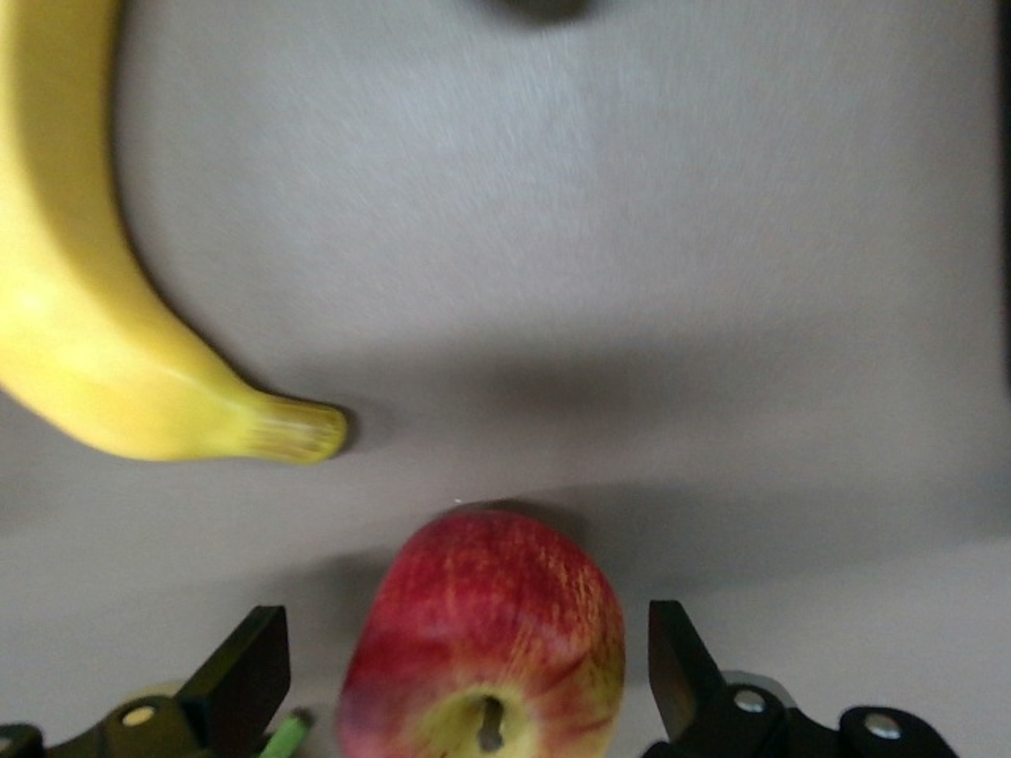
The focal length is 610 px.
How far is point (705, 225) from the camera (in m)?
0.16
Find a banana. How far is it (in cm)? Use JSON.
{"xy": [100, 359], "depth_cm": 14.6}
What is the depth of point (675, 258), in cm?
16.5
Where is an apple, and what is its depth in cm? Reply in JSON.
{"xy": [490, 654], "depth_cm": 12.8}
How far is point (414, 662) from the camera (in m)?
0.13
